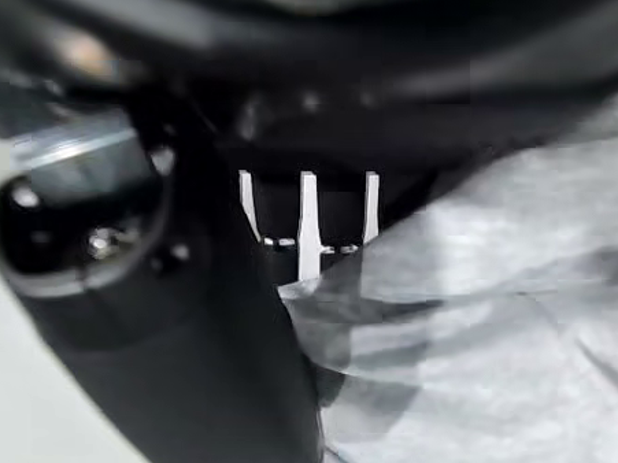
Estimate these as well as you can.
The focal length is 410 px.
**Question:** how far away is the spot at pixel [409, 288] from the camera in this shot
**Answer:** 10.8cm

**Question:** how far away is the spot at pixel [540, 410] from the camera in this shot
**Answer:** 10.8cm

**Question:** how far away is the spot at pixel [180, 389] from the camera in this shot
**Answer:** 6.4cm

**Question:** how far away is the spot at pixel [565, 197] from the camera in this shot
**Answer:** 10.9cm

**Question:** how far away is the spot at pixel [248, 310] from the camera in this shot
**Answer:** 6.6cm

